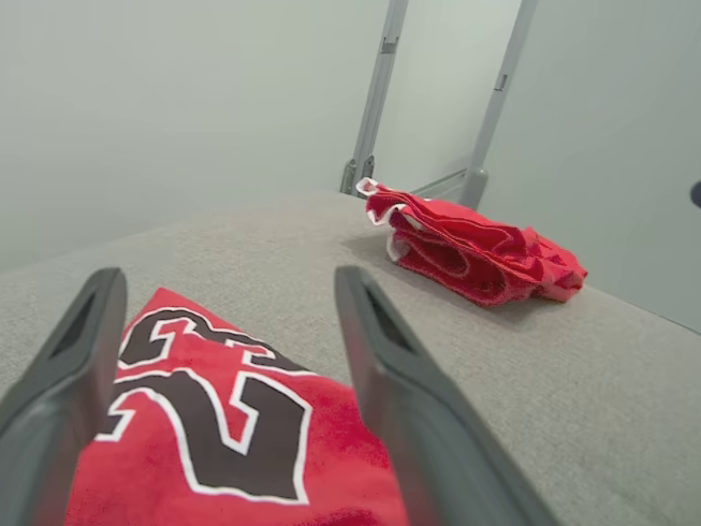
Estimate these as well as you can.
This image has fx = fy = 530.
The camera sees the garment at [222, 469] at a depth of 148 mm.
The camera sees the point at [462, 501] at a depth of 67 mm.
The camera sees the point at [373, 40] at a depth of 1094 mm.
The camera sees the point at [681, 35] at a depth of 945 mm.
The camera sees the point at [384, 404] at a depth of 84 mm.
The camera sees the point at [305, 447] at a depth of 168 mm.
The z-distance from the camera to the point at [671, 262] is 1049 mm.
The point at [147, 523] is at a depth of 130 mm.
